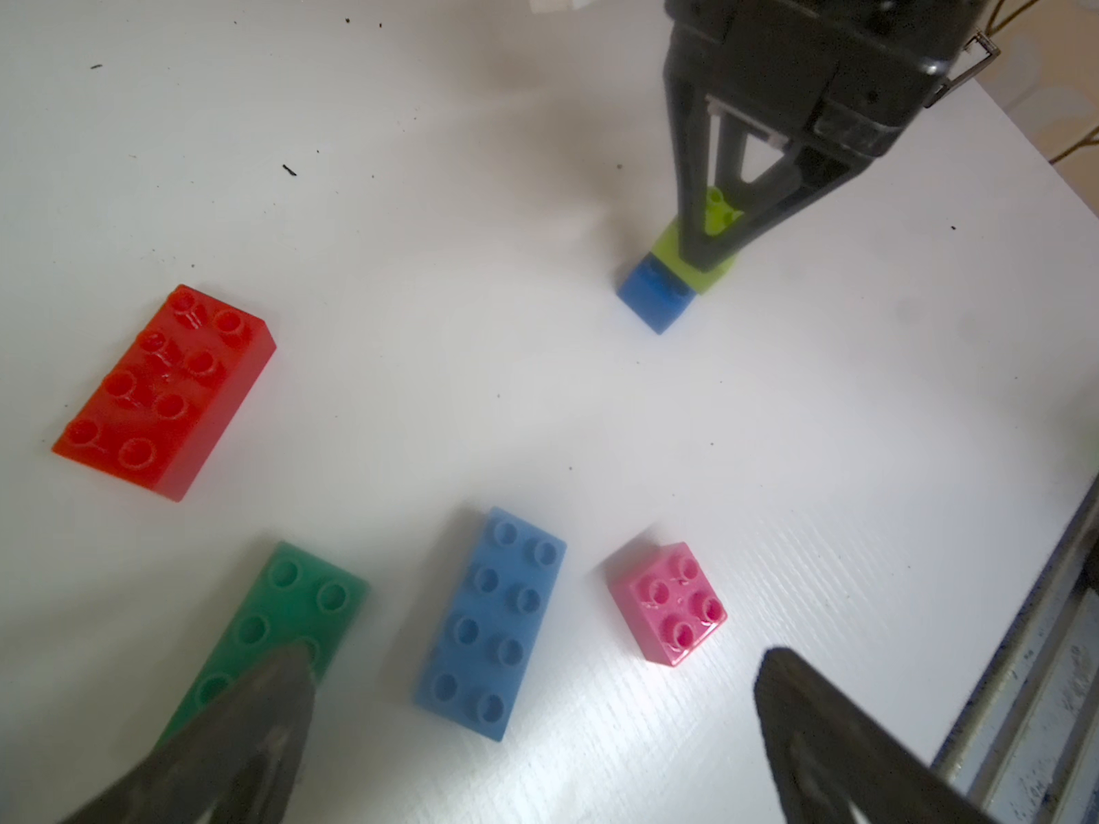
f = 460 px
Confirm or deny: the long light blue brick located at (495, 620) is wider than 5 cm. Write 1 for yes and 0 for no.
0
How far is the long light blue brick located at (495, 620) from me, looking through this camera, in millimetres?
The depth is 155 mm.
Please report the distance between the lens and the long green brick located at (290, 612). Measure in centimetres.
It's about 14.0 cm away.
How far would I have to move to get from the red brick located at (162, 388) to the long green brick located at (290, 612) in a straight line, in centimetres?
My estimate is 8.2 cm.
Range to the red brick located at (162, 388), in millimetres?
Estimated at 152 mm.
